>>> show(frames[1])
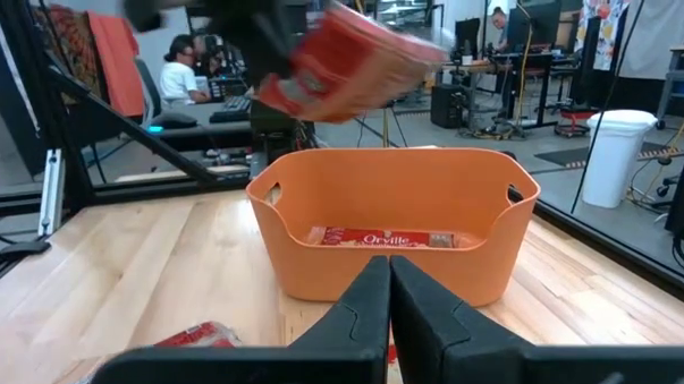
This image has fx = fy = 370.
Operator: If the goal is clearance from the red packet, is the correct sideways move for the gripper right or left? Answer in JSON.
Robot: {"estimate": "right"}
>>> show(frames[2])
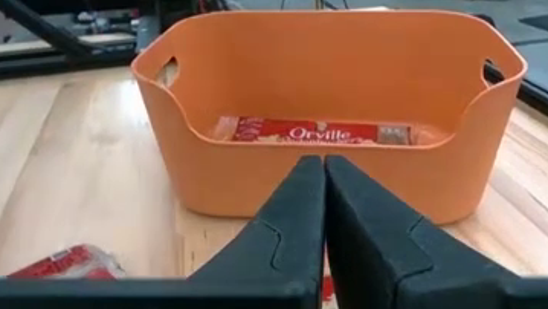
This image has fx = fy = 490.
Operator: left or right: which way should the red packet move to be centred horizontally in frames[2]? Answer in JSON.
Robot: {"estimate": "right"}
